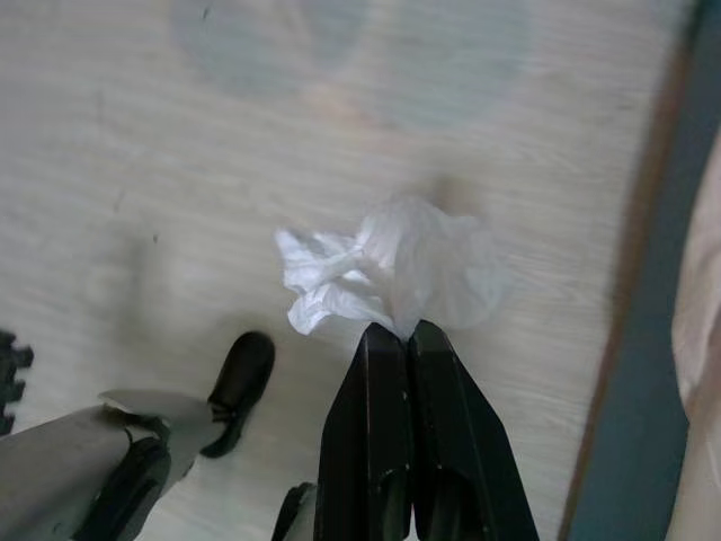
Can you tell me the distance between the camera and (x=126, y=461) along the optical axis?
1.071ft

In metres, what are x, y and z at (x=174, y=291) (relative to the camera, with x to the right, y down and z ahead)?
(-0.257, 0.036, 0.624)

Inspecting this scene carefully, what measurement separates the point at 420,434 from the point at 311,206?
574 mm

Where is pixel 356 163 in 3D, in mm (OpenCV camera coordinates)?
(-7, -140, 632)

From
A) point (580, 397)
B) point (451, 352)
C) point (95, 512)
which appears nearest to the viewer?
point (451, 352)

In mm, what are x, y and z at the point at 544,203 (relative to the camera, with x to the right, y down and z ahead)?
(244, -82, 606)

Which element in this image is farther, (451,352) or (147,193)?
(147,193)

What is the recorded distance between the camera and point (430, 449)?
0.066 meters

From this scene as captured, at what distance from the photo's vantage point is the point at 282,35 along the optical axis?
2.264ft

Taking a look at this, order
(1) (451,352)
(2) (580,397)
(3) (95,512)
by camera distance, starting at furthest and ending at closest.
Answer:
1. (2) (580,397)
2. (3) (95,512)
3. (1) (451,352)

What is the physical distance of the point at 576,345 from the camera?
1.931 feet

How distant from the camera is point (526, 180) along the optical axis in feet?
2.004

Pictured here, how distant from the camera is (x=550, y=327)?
592 mm

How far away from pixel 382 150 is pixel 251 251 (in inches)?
8.97

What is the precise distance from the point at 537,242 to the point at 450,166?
155mm

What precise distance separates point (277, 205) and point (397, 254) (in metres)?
0.537

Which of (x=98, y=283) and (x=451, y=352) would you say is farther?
(x=98, y=283)

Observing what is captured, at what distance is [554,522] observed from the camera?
57.5 centimetres

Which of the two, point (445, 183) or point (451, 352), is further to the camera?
point (445, 183)

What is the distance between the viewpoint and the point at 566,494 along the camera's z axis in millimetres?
578

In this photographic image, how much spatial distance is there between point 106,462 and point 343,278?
30.1 centimetres

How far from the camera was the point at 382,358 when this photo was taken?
84 millimetres
